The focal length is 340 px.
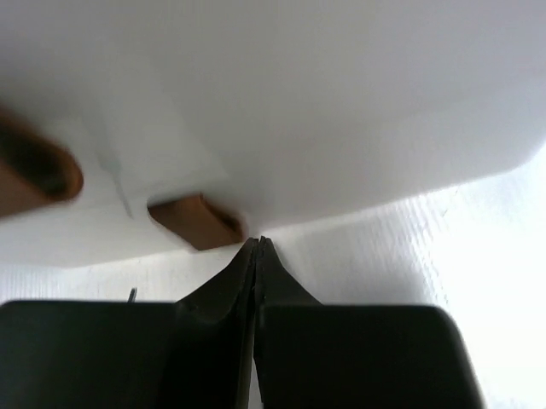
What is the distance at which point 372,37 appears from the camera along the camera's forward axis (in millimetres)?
61

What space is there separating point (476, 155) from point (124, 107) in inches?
4.35

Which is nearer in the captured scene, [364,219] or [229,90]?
[229,90]

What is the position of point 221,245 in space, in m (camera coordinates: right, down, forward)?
(-0.021, 0.015, 0.134)

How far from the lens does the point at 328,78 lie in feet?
0.23

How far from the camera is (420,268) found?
0.440 feet

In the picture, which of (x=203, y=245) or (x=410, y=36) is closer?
(x=410, y=36)

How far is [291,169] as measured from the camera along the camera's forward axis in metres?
0.10

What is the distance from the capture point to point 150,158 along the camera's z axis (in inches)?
3.30

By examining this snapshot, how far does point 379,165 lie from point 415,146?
0.042ft

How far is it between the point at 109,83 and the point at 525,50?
0.09 m

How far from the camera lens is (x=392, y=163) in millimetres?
109

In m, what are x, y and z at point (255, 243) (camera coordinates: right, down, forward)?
(-0.007, 0.014, 0.136)

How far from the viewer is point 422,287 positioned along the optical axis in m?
0.13

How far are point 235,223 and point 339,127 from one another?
63 millimetres

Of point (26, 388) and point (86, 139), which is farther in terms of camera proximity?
point (86, 139)

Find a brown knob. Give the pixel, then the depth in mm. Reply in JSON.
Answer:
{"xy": [197, 221], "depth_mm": 116}

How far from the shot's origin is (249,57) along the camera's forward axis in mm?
60
